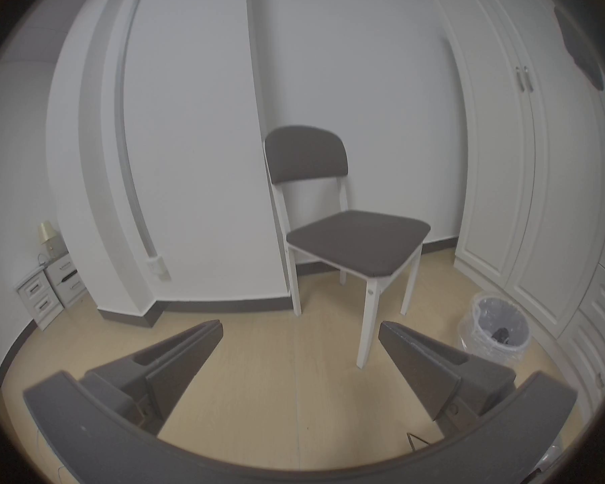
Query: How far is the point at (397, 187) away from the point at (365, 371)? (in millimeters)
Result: 932 millimeters
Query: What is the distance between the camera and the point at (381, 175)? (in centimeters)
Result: 87.9 centimeters
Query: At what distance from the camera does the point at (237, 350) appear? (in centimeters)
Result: 62.7 centimeters
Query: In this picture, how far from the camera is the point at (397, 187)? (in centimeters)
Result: 91.1 centimeters
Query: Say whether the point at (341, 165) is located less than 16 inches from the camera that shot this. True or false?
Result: false
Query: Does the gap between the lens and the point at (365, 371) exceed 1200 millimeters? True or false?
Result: false
